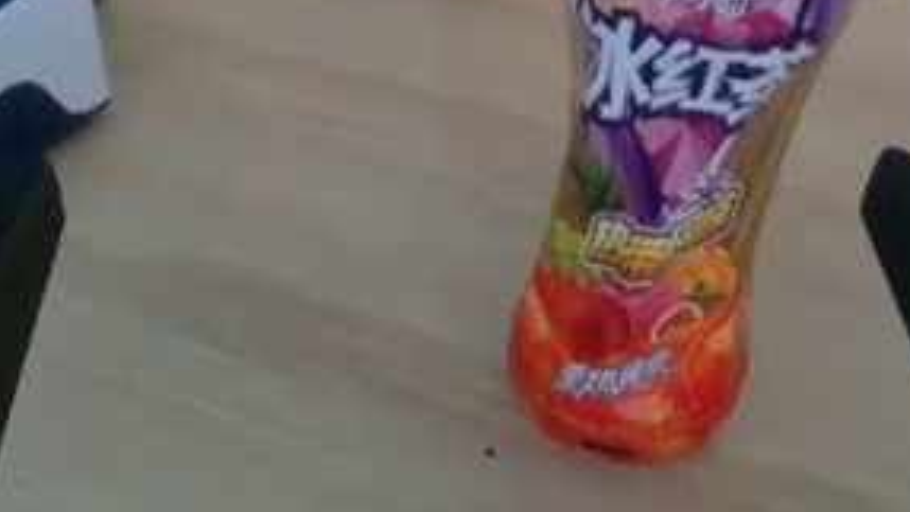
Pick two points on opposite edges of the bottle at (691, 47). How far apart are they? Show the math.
Real span: about 5.0 cm
Edge pixels: (566, 16), (816, 78)
Apparent span = sqrt((816 - 566)^2 + (78 - 16)^2) = 258 px
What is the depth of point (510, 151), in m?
0.399
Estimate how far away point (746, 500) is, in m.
0.267
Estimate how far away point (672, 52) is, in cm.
19.4
